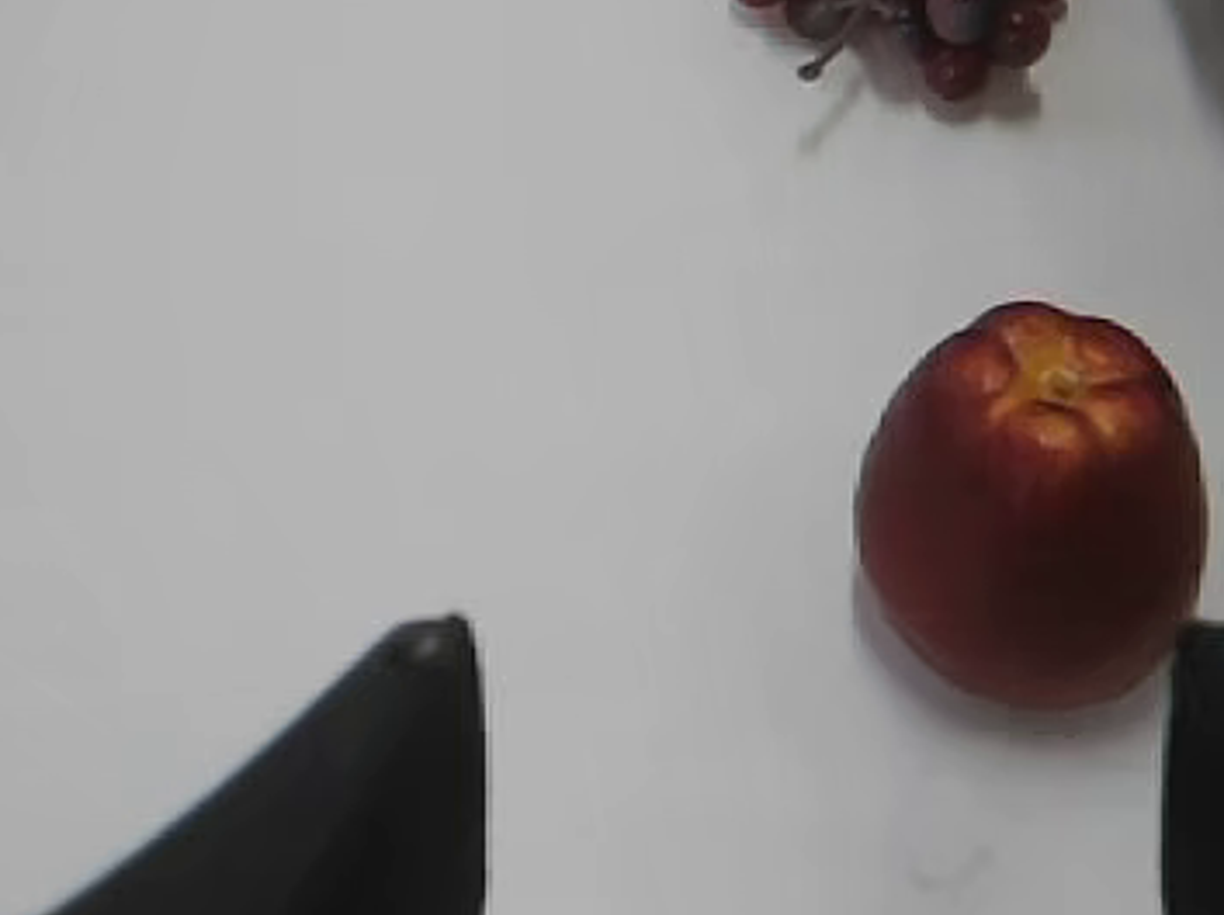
### Should the camera swing left or right to bring the apple toward the centre of the view?
right

### After mirroring the image left-to-right, is the apple on the left or right side?
left

